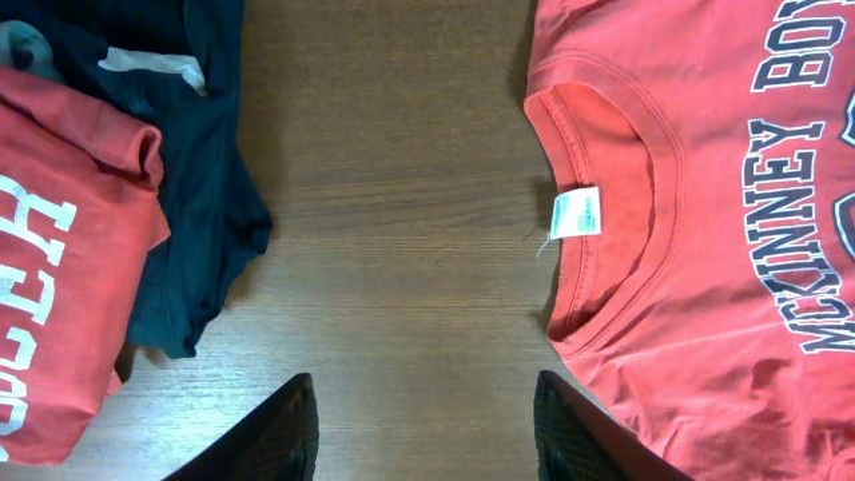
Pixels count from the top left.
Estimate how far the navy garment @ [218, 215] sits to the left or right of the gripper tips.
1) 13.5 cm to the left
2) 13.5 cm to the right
1) 13.5 cm to the left
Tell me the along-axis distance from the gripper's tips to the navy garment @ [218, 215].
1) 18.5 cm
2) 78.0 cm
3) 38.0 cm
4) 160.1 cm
1) 18.5 cm
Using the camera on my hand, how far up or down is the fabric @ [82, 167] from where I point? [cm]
0.9 cm up
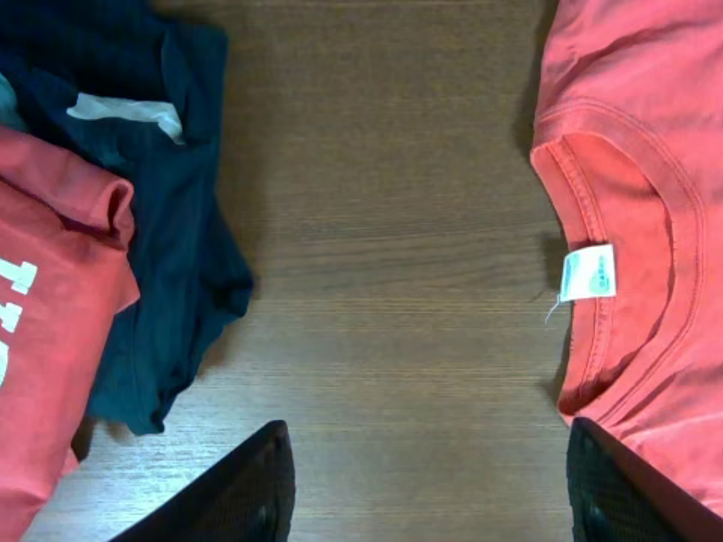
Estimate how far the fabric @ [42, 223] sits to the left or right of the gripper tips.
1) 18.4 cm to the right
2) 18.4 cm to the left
2) 18.4 cm to the left
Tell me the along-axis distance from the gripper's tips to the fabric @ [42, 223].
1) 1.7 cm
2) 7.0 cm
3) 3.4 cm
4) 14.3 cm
4) 14.3 cm
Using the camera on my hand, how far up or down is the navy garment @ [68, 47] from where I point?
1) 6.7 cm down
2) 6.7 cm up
2) 6.7 cm up
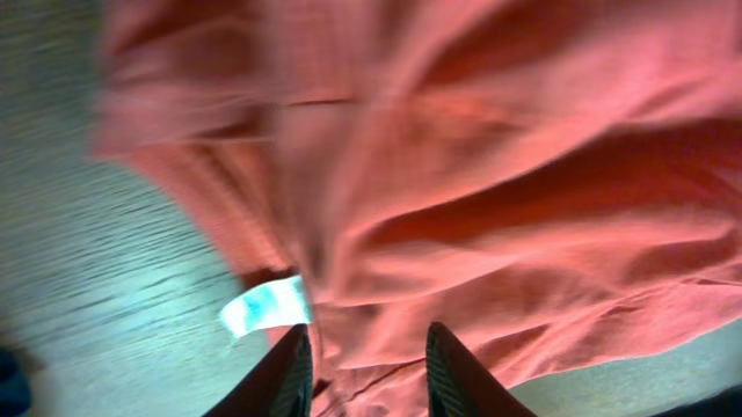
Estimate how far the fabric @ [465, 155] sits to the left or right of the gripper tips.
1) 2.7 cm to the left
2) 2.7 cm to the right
2) 2.7 cm to the right
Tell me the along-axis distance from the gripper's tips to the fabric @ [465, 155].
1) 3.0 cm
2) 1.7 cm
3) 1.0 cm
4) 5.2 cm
1) 3.0 cm
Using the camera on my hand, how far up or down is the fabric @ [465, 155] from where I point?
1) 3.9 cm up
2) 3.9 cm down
1) 3.9 cm up
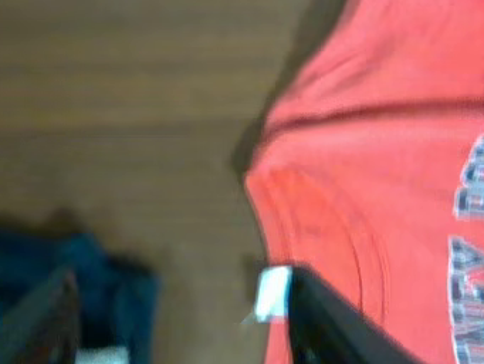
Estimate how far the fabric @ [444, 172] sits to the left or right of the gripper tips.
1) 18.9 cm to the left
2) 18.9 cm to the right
2) 18.9 cm to the right
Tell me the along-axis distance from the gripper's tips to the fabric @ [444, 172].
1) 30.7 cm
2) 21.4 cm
2) 21.4 cm
